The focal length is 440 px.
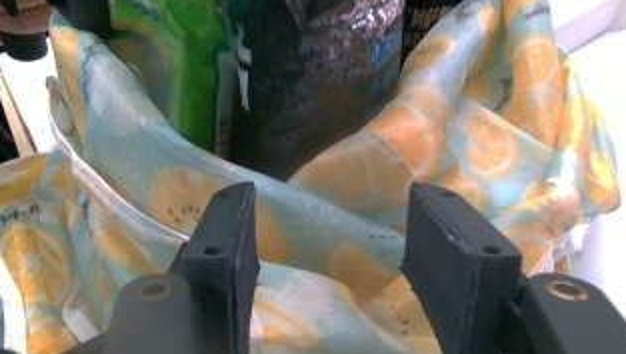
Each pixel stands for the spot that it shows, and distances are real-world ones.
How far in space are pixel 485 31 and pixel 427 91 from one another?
50 millimetres

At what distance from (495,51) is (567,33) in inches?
6.69

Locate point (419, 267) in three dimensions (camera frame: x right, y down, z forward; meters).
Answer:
(0.023, 0.019, 0.094)

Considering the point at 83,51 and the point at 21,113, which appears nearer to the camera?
the point at 83,51

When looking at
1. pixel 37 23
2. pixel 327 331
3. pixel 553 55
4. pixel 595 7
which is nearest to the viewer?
pixel 327 331

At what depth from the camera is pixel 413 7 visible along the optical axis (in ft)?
0.685

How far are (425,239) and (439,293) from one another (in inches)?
0.45

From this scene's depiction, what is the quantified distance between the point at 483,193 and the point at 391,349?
2.60 inches

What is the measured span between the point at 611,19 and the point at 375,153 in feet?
1.045

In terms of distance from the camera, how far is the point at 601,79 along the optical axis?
1.015 feet

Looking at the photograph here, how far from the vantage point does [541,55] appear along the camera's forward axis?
177mm

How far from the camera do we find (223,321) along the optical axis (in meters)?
0.072

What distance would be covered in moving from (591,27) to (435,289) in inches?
13.25

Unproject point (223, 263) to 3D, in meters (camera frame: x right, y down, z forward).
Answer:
(-0.015, 0.014, 0.070)

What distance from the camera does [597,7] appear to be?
32.4 centimetres

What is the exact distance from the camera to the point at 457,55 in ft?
0.545

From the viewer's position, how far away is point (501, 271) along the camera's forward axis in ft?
0.236

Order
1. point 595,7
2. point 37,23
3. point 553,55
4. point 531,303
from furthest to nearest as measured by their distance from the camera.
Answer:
point 595,7 > point 37,23 > point 553,55 > point 531,303

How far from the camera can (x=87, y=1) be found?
16.6 cm

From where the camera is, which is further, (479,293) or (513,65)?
(513,65)

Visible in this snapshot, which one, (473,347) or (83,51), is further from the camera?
(83,51)

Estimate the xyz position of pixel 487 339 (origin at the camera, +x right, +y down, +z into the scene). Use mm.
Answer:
(30, 28, 75)

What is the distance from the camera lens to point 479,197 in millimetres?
155
